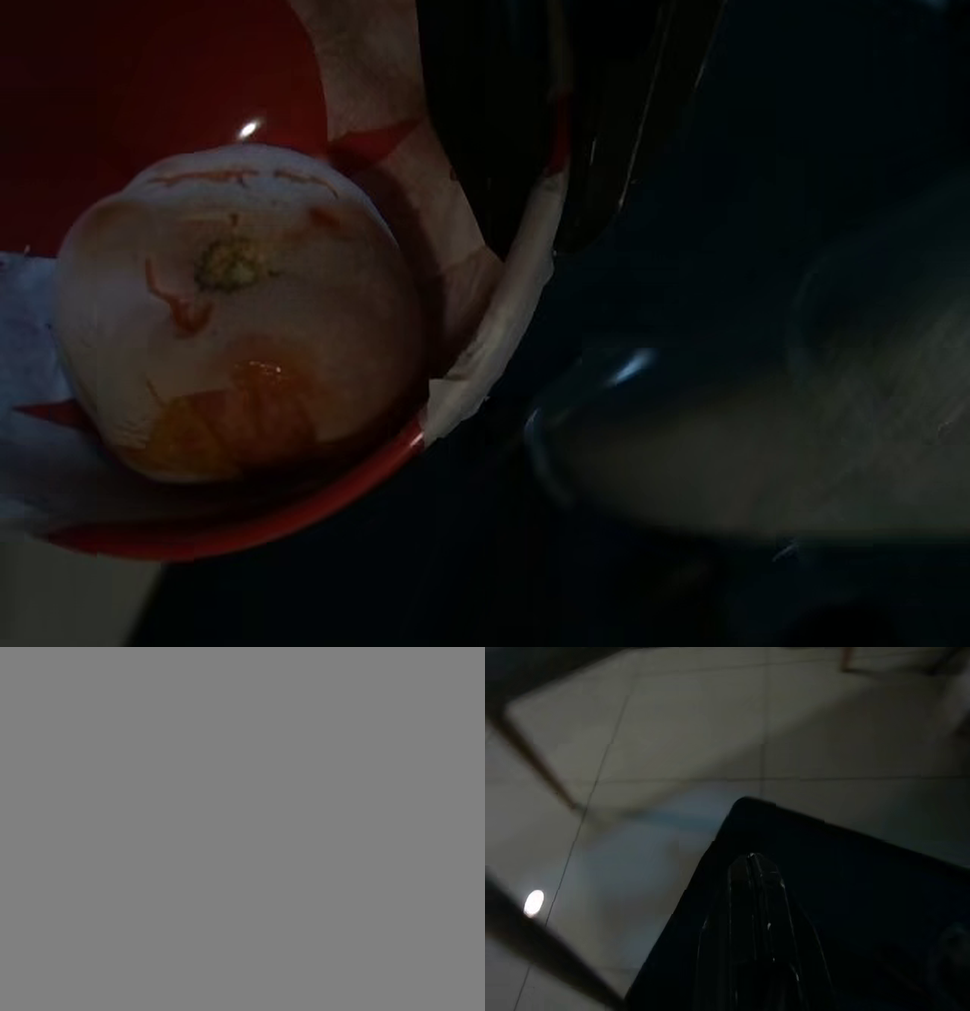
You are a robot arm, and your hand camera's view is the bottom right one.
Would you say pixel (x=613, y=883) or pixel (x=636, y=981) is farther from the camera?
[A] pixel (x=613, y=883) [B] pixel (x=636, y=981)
[A]

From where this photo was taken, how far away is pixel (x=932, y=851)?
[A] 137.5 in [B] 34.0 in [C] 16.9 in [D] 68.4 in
[B]

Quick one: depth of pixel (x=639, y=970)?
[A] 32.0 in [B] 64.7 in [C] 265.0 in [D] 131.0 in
[A]

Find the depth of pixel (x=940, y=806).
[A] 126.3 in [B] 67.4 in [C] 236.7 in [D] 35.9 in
[D]

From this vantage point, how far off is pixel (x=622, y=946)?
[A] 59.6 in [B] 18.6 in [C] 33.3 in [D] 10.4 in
[C]

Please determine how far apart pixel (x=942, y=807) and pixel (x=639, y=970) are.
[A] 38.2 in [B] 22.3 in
[A]

